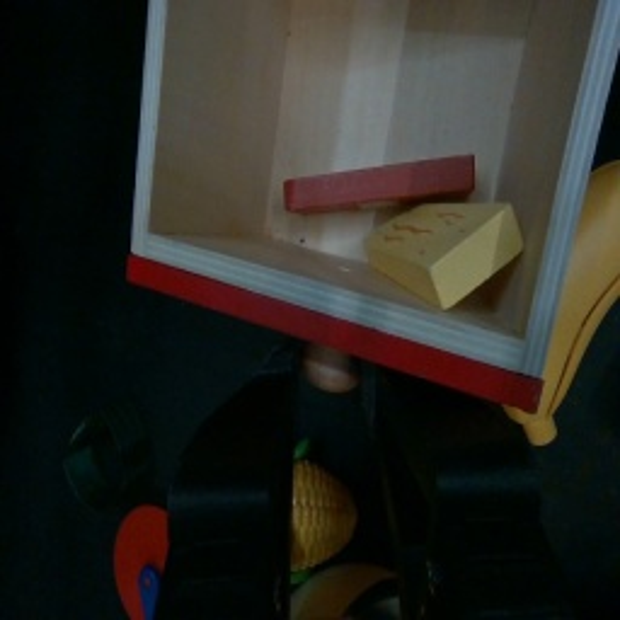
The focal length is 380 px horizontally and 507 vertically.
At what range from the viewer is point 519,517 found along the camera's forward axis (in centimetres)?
7.2

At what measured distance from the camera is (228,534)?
2.80 inches

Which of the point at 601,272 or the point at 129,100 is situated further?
the point at 129,100

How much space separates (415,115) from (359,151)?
0.075 feet

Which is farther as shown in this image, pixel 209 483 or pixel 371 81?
pixel 371 81

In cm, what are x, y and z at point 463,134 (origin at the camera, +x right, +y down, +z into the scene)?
(5.6, -5.0, 13.8)

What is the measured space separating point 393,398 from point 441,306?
21mm

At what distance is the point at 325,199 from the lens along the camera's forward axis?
13.8cm

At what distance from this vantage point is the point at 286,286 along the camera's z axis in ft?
0.309

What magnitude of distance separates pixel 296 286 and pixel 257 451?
3.1 cm

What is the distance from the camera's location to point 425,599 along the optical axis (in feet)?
0.279

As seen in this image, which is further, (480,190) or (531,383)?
(480,190)

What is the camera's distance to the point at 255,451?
0.256 ft

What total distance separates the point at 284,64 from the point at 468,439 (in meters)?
0.131

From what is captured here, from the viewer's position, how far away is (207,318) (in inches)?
8.03

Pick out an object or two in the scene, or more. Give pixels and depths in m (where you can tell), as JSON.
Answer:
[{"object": "yellow wedge", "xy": [446, 250]}, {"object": "red bar", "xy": [381, 187], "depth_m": 0.133}, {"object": "small knob", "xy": [328, 371], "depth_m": 0.123}, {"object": "open box", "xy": [335, 107], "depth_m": 0.151}]

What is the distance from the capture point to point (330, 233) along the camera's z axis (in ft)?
0.495

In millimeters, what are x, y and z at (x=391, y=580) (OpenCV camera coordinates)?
(30, 74, 143)
